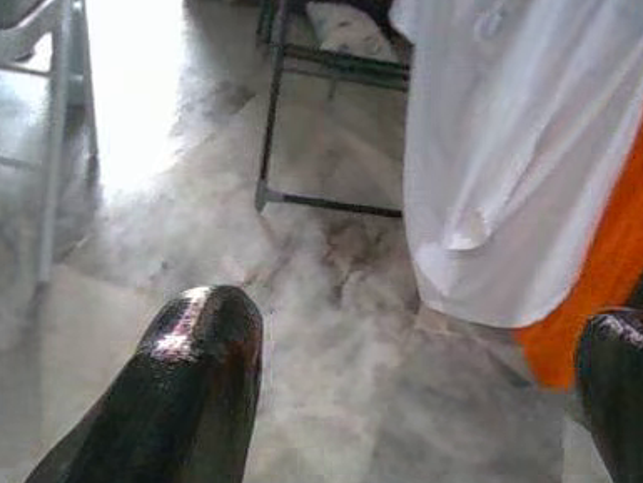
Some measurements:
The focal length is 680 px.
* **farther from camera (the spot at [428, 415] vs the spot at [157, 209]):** the spot at [157, 209]
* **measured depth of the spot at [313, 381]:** 106 cm
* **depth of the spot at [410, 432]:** 102 cm
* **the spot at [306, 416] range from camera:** 101 cm
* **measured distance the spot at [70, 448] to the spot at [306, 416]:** 97 cm
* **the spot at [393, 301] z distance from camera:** 125 cm
